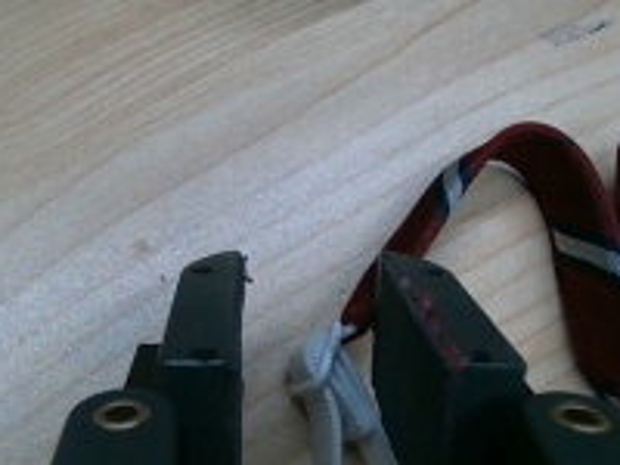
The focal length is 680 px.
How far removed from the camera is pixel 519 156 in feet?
0.456

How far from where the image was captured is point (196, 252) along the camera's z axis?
12.3 cm

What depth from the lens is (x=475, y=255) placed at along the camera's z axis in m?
0.133

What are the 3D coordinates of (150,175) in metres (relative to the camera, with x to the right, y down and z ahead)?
(-0.031, -0.011, 0.129)

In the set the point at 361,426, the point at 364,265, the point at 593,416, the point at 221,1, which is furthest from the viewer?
the point at 221,1

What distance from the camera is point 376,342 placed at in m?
0.101

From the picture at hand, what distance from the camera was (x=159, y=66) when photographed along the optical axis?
14.0cm

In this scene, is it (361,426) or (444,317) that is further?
(361,426)

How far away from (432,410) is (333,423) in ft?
0.091

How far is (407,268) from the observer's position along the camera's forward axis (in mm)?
96

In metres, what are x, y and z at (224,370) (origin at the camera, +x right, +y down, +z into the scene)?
(-0.010, 0.015, 0.074)

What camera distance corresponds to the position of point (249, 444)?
0.360ft

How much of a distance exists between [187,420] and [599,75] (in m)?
0.127

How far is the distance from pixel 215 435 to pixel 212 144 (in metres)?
0.072

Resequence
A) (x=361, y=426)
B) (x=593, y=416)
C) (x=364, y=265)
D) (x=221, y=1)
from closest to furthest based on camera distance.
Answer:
(x=593, y=416) < (x=361, y=426) < (x=364, y=265) < (x=221, y=1)

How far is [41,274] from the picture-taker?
0.116m

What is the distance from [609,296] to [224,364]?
0.263 ft

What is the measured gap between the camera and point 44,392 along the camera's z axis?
10.7 cm

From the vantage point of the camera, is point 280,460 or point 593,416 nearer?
point 593,416

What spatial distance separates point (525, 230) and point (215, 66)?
71mm

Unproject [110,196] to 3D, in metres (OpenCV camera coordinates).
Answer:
(-0.038, -0.007, 0.125)

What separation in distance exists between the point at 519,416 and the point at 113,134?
0.093 meters

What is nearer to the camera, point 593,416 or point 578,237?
point 593,416
